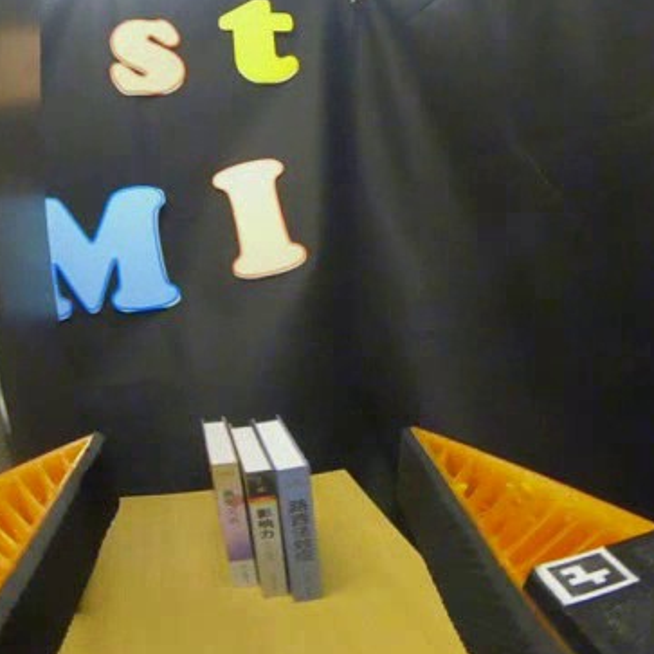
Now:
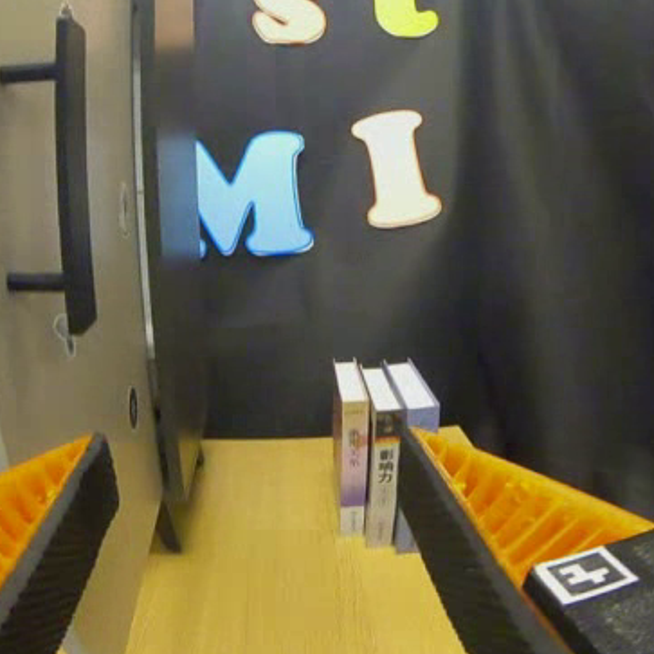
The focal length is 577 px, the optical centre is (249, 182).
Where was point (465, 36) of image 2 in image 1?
[326, 81]
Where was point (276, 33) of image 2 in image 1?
[134, 84]
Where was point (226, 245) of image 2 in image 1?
[91, 303]
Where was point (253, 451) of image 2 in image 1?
[138, 507]
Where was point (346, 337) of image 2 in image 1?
[219, 391]
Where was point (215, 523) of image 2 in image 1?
[110, 580]
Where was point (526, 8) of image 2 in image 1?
[388, 49]
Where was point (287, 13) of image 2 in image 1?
[145, 63]
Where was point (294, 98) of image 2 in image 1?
[153, 150]
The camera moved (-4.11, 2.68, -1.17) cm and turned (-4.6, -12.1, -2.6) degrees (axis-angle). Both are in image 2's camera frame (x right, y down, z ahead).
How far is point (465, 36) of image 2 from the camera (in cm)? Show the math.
Match in image 1: (326, 81)
Lens distortion: too large to triangulate
Estimated depth ≈ 131.5 cm
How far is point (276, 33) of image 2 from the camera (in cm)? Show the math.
Match in image 1: (134, 84)
Lens distortion: too large to triangulate
Estimated depth ≈ 130.7 cm
